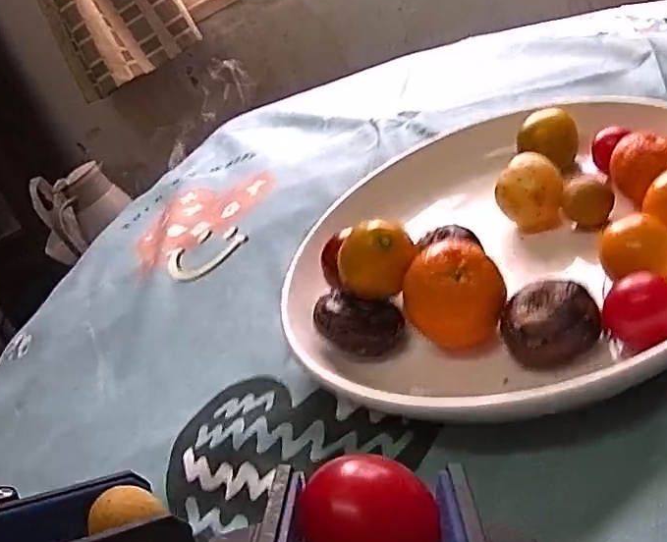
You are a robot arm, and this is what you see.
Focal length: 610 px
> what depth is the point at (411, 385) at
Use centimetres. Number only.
25.8
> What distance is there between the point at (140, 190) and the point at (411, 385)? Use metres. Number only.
1.488
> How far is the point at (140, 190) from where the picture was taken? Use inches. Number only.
63.3
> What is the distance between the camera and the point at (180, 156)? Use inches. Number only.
49.0
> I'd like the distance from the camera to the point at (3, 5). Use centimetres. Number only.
138.3
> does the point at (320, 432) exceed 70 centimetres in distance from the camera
no
